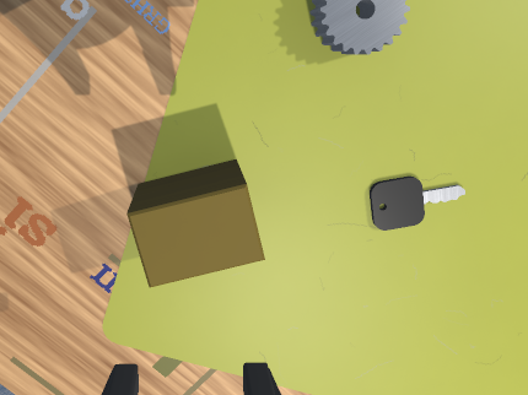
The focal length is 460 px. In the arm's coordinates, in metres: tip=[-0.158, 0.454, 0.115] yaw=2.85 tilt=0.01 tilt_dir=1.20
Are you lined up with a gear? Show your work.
Gear: at (373, 9)
Spot straight below the gripper: (190, 266)
Gap right in the picture ≈ 0.085 m
Gap up in the picture ≈ 0.113 m
Picture right, in the arm's axes = (cos(yaw), sin(yaw)) = (cos(2.85), sin(2.85)) = (-0.958, 0.287)
Picture up, in the arm's axes = (-sin(yaw), cos(yaw)) = (-0.287, -0.958)
Move = gap right × picture right + gap up × picture up = 0.085 × (-0.958, 0.287) + 0.113 × (-0.287, -0.958) = (-0.114, -0.084) m
Goal = tip + move = (-0.158, 0.454) + (-0.114, -0.084) = (-0.272, 0.370) m
Distance to move = √((-0.114)² + (-0.084)²) = 0.142 m
Lined up (within 0.02 m)? 0.142 ≥ 0.02, so no
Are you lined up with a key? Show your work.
Key: at (405, 201)
Spot straight below the gripper: (190, 266)
Gap right in the picture ≈ 0.117 m
Gap up in the picture ≈ 0.014 m
Picture right, in the arm's axes = (cos(yaw), sin(yaw)) = (cos(2.85), sin(2.85)) = (-0.958, 0.287)
Picture up, in the arm's axes = (-sin(yaw), cos(yaw)) = (-0.287, -0.958)
Move = gap right × picture right + gap up × picture up = 0.117 × (-0.958, 0.287) + 0.014 × (-0.287, -0.958) = (-0.116, 0.020) m
Goal = tip + move = (-0.158, 0.454) + (-0.116, 0.020) = (-0.274, 0.474) m
Distance to move = √((-0.116)² + 0.020²) = 0.118 m
Lined up (within 0.02 m)? 0.118 ≥ 0.02, so no
